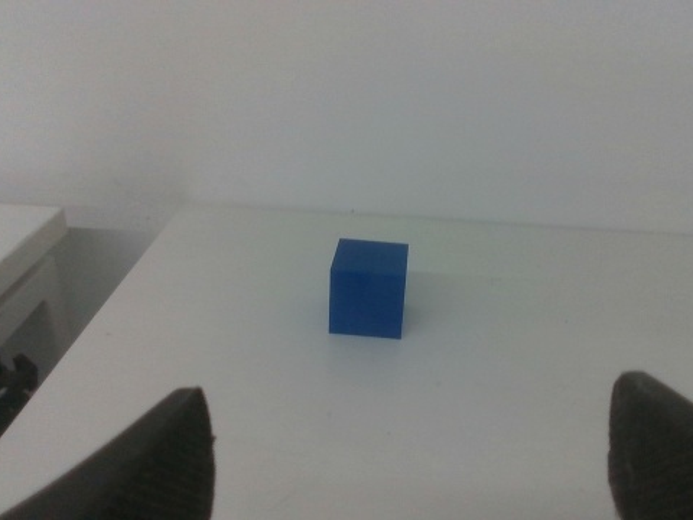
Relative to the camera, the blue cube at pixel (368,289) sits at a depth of 44.1cm.
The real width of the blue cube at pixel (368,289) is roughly 5.1cm.
